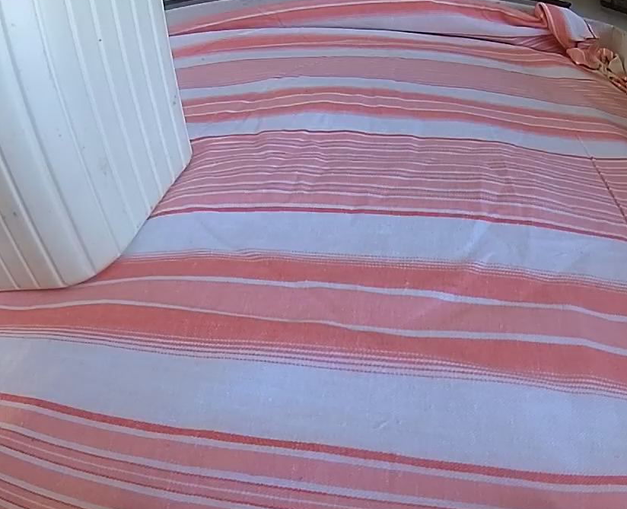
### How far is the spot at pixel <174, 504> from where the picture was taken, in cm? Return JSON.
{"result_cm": 10.6}

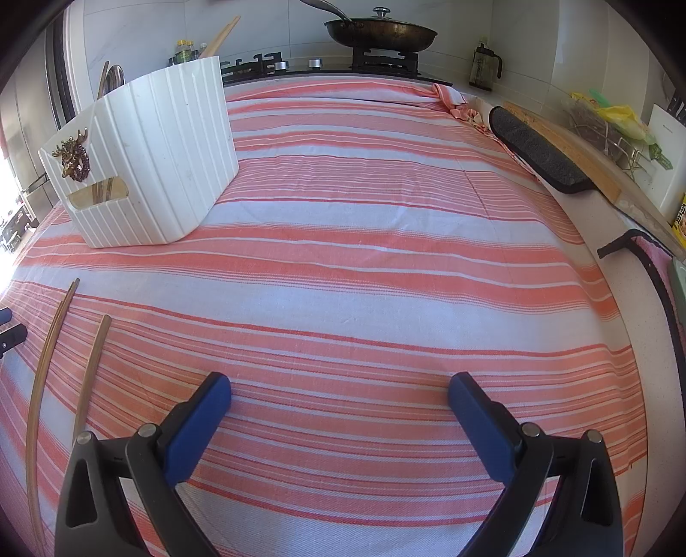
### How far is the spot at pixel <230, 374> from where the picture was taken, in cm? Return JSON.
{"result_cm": 11.1}

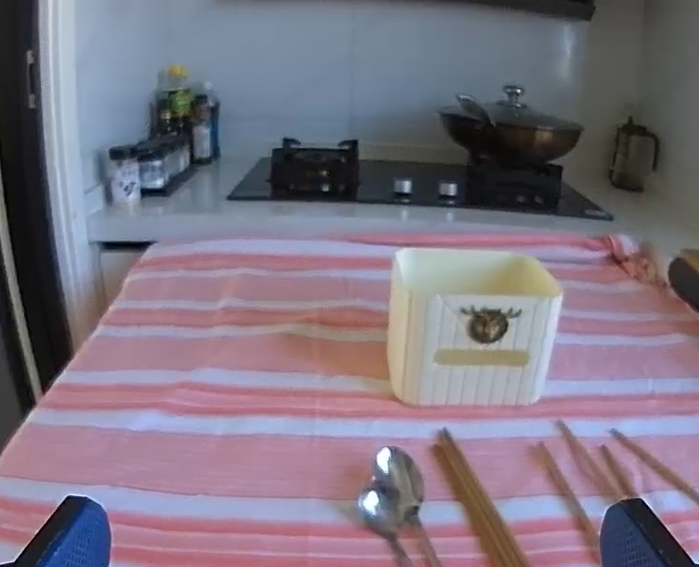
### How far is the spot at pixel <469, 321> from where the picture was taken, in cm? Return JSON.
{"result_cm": 53.9}

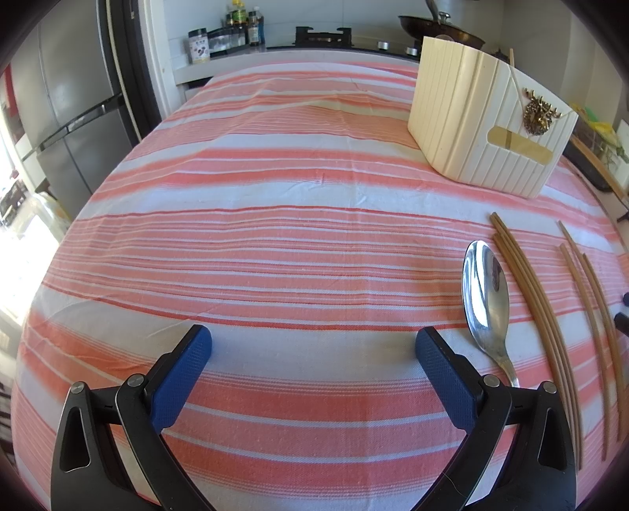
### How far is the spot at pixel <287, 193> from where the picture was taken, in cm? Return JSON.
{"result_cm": 16.7}

